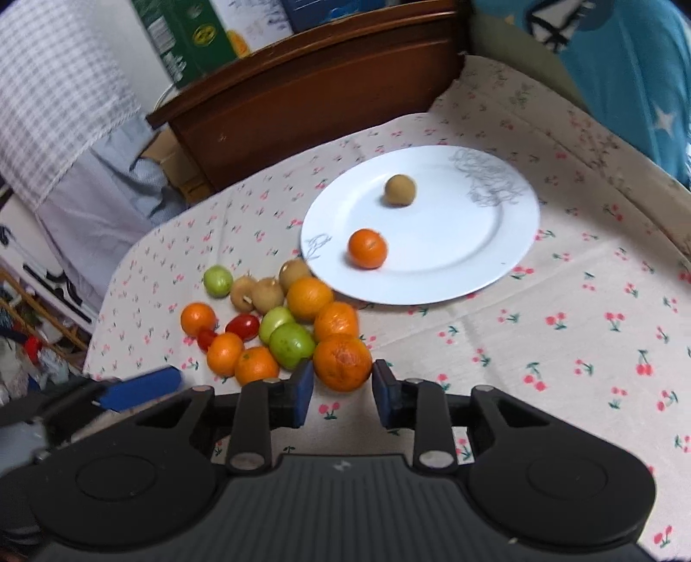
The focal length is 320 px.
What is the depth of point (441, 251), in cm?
23.5
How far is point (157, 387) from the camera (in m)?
0.173
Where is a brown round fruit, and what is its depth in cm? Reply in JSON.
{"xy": [400, 190], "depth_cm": 26.8}
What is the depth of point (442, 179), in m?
0.288
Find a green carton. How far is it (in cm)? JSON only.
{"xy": [194, 39], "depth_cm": 29.8}
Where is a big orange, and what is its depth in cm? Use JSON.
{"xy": [341, 364], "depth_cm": 14.2}
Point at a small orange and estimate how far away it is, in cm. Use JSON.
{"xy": [367, 248], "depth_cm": 22.8}
